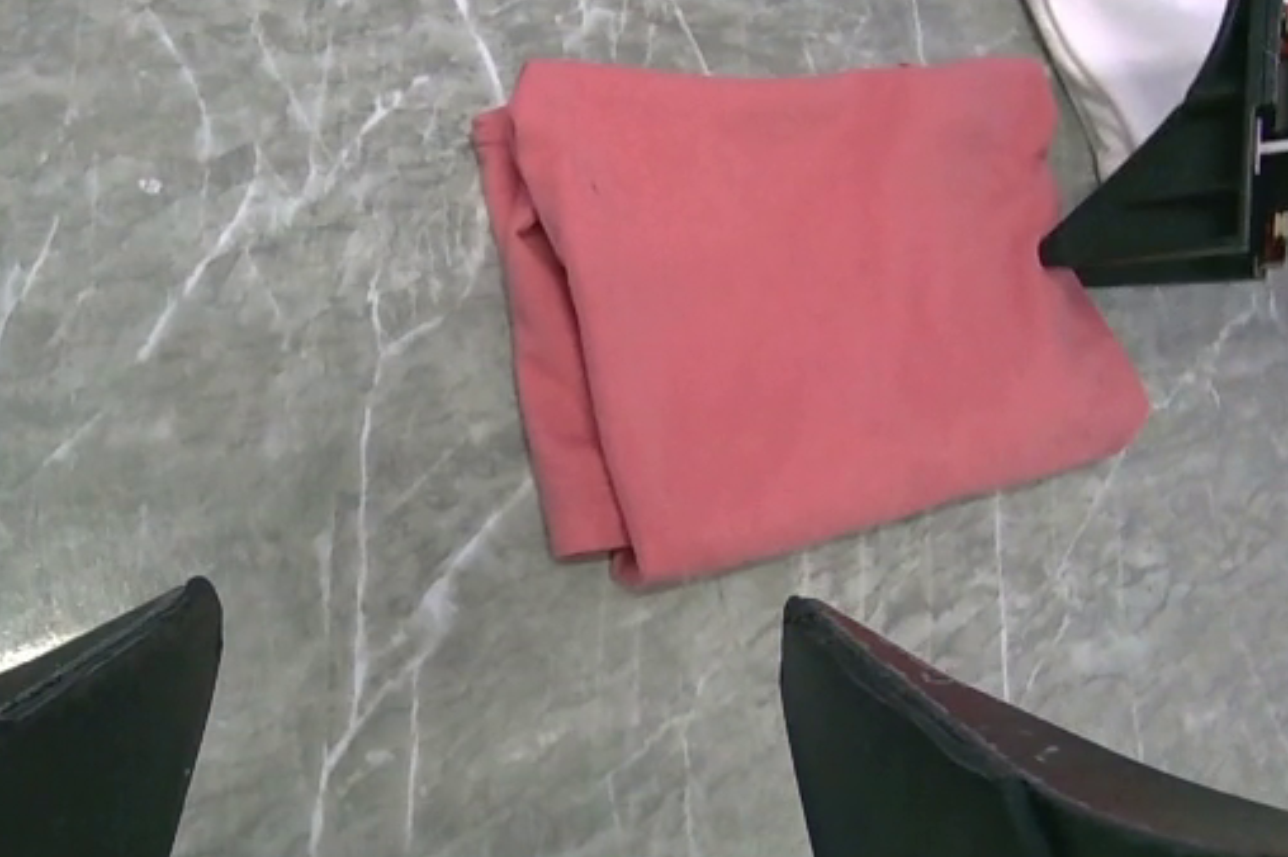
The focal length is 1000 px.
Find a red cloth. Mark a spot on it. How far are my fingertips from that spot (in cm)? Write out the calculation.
Where the fingertips would meet: at (496, 614), depth ≈ 14.9 cm
Red cloth: at (797, 335), depth ≈ 40.4 cm
Forward = object depth - fingertip depth = 40.4 - 14.9 = 25.5 cm
Right of the fingertips ≈ 11.2 cm
Down from the fingertips ≈ -8.3 cm
Distance = √(forward² + right² + down²) = √(25.5² + 11.2² + (-8.3)²) = 29.1 cm
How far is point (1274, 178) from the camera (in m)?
0.407
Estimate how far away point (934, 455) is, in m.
0.420
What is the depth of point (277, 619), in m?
0.329
